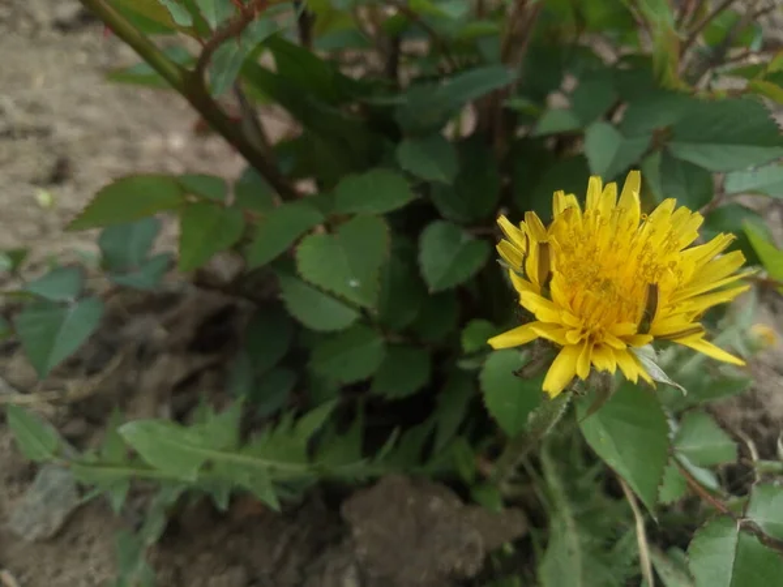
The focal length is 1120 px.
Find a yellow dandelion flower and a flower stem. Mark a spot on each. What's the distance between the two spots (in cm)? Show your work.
Yellow dandelion flower: pixel (615, 281), depth ≈ 18.1 cm
Flower stem: pixel (530, 436), depth ≈ 20.7 cm
Offset across the image ≈ 3.0 cm
Depth offset = 20.7 - 18.1 = 2.6 cm
Distance = sqrt(offset across the image^2 + depth offset^2) = sqrt(3.0^2 + 2.6^2) = 4.0 cm
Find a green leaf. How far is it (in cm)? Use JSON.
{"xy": [629, 437], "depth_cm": 19.8}
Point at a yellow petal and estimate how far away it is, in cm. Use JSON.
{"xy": [710, 350], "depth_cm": 17.4}
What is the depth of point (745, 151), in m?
0.22
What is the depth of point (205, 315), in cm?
28.8
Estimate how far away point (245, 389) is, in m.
0.26
